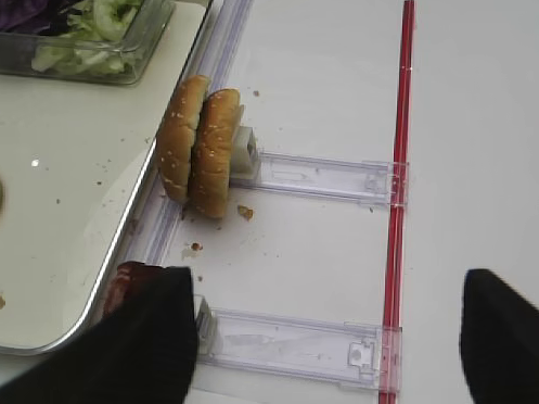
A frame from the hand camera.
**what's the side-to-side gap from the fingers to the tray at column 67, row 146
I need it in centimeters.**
Left: 20.4 centimeters.

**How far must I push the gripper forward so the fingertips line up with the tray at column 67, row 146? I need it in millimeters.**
~298 millimeters.

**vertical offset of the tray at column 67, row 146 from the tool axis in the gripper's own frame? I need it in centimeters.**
Down: 6.8 centimeters.

